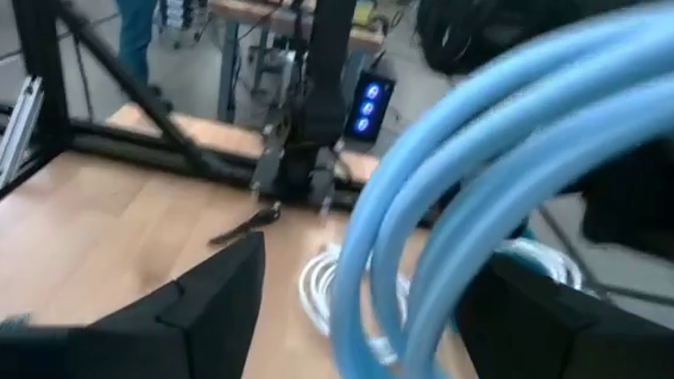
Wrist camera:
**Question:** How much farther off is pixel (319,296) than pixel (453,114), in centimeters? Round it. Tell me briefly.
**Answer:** 36 centimeters farther.

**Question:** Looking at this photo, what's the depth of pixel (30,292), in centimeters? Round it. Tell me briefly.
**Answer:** Depth: 37 centimeters.

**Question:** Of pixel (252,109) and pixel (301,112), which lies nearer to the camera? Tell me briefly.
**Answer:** Looks like pixel (301,112).

